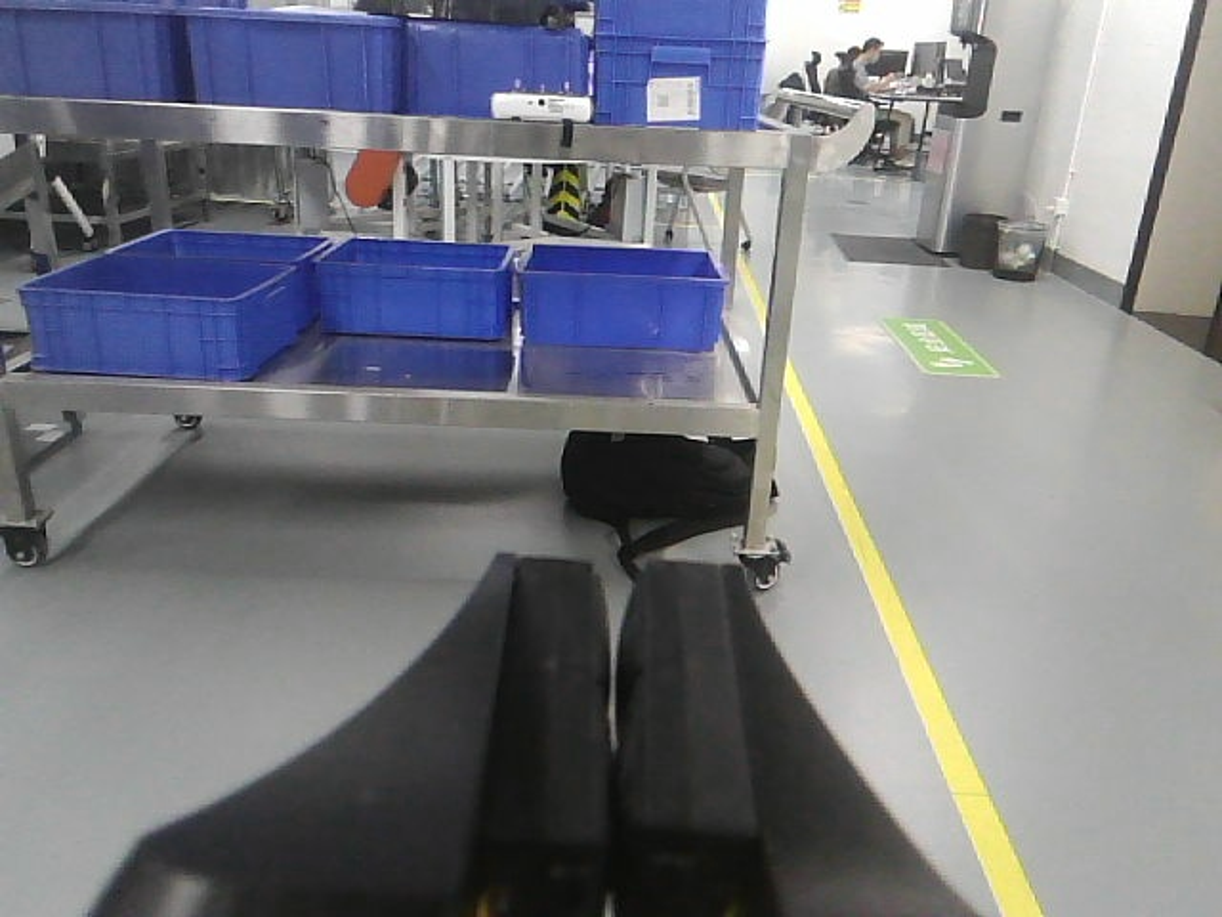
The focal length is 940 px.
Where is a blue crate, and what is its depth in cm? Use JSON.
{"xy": [587, 297], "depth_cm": 186.6}
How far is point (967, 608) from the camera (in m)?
1.941
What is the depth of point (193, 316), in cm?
162.0
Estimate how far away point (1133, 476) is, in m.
2.635
